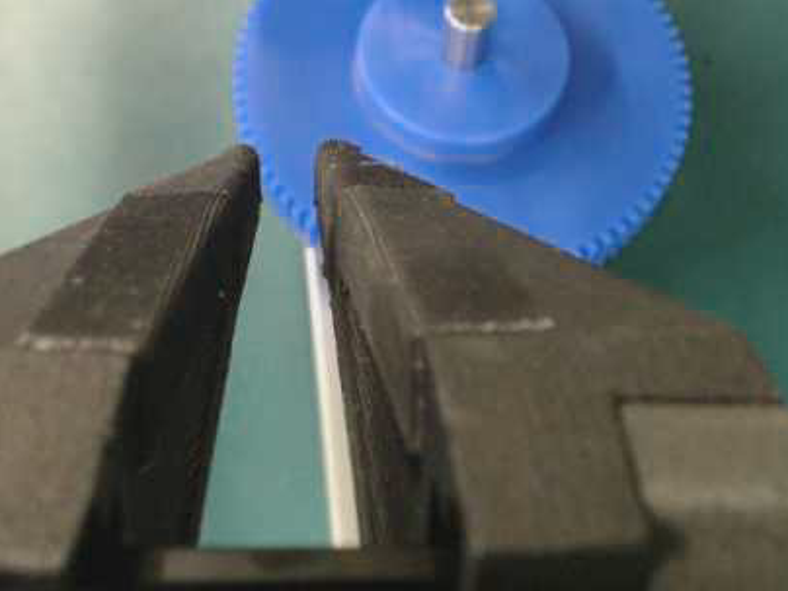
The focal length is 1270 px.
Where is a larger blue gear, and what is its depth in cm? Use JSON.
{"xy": [558, 137], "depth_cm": 30.6}
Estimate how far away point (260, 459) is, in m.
0.32
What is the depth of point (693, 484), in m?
0.07
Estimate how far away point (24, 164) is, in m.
0.37
